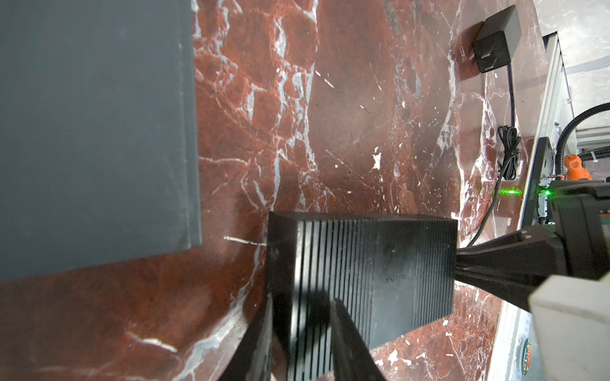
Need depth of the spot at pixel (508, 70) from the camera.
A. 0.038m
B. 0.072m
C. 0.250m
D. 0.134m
C
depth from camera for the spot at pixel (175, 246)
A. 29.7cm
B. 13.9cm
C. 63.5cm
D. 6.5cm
D
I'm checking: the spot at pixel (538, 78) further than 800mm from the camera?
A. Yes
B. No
B
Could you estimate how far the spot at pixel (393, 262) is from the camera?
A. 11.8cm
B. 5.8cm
A
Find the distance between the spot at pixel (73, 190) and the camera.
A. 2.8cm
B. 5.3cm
B
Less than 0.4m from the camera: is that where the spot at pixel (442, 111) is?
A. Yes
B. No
A
